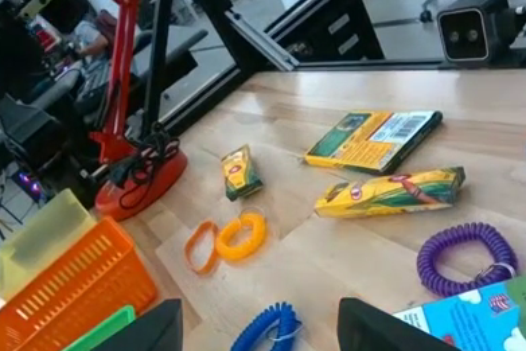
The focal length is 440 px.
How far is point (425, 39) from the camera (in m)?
2.45
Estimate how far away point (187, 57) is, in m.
1.01
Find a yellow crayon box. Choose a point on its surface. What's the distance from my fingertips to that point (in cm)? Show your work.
Where the fingertips would meet: at (263, 314), depth ≈ 11.0 cm
Yellow crayon box: at (412, 192), depth ≈ 27.6 cm
Forward = object depth − fingertip depth = 27.6 − 11.0 = 16.6 cm
Right of the fingertips ≈ 11.0 cm
Down from the fingertips ≈ -4.8 cm
Distance = √(forward² + right² + down²) = √(16.6² + 11.0² + (-4.8)²) = 20.5 cm
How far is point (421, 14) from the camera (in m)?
2.73
